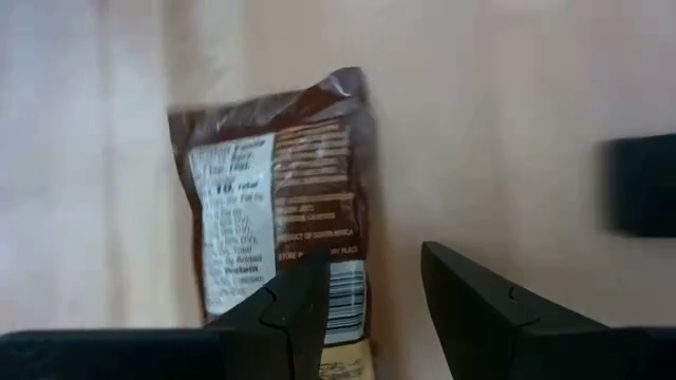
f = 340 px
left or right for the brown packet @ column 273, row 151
Left.
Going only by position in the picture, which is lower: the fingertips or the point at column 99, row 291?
The point at column 99, row 291.
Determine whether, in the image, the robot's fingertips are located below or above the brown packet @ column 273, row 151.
Below.
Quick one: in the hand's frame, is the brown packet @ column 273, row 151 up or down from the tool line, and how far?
2.9 cm up.
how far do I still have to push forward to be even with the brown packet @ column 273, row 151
1.8 cm.
